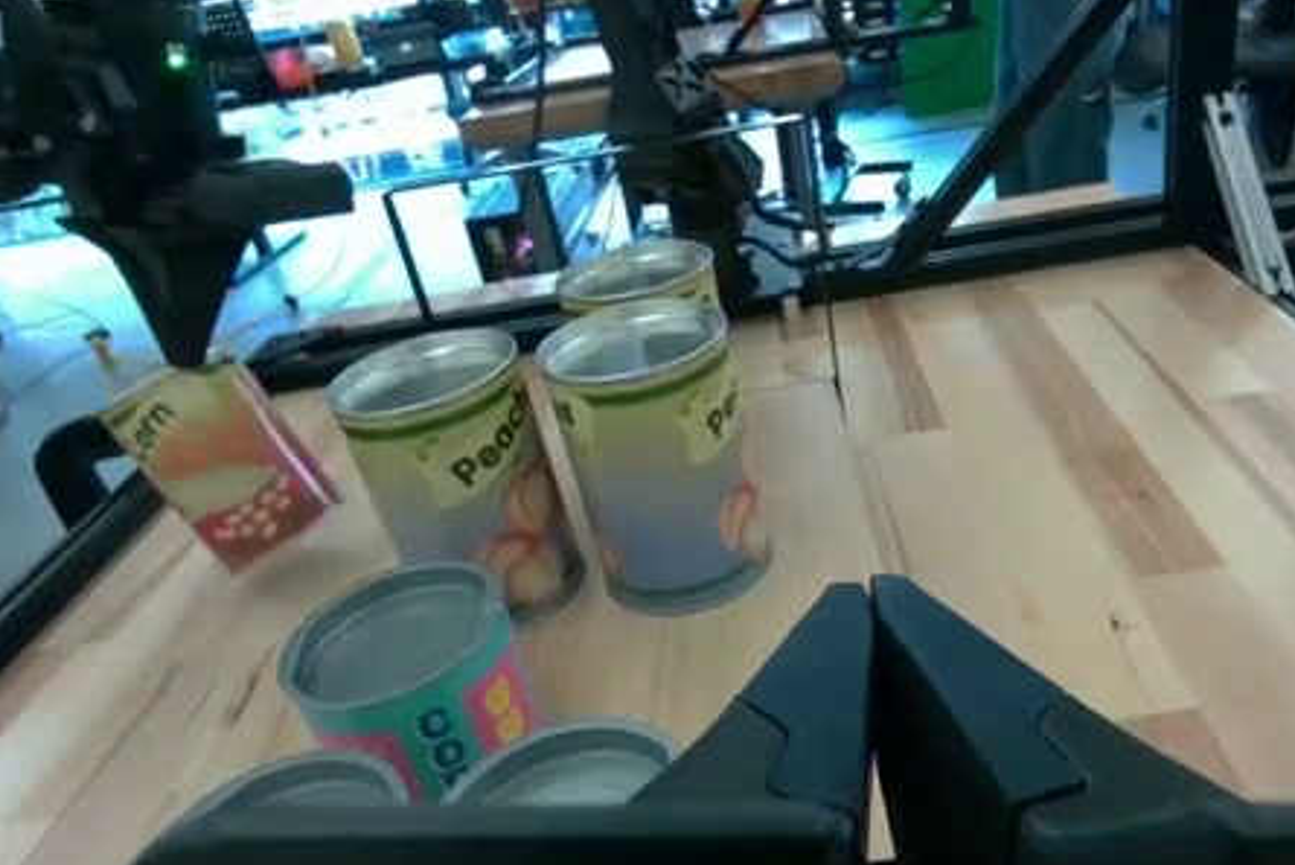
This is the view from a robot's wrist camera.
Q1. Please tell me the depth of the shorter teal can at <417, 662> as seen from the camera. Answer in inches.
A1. About 10.8 in.

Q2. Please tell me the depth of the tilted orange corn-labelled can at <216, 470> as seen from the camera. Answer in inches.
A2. About 18.2 in.

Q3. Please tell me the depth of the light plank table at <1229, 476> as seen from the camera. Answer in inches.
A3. About 17.7 in.

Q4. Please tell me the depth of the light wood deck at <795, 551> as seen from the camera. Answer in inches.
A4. About 14.8 in.

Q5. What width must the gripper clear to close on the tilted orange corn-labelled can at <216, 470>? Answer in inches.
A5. Probably around 2.7 in.

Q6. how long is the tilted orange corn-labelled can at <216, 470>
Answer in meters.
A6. It comes to about 0.102 m.

